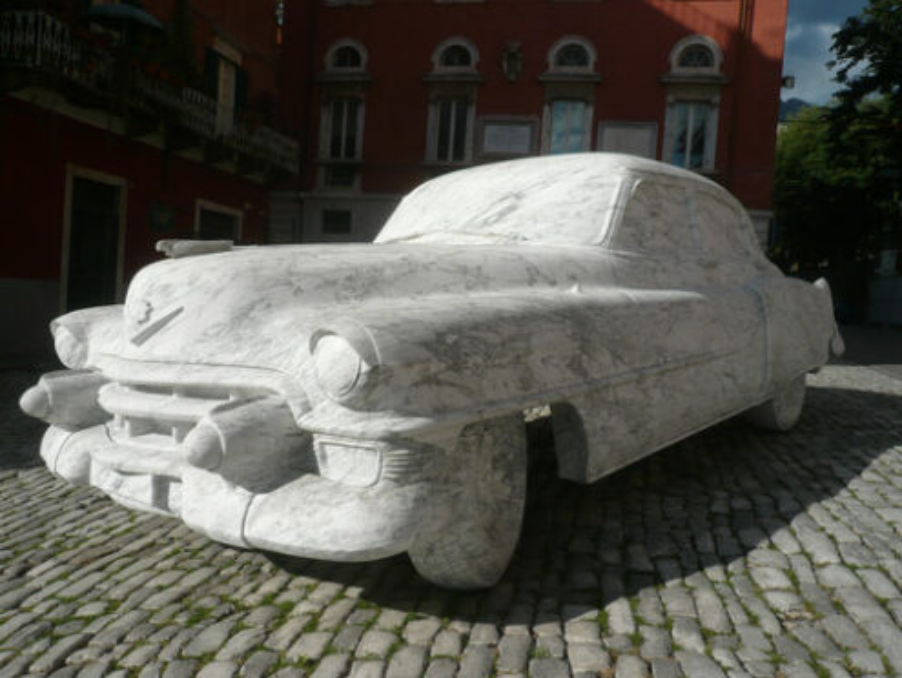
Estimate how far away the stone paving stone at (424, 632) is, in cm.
212.9
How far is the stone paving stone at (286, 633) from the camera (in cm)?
213.1
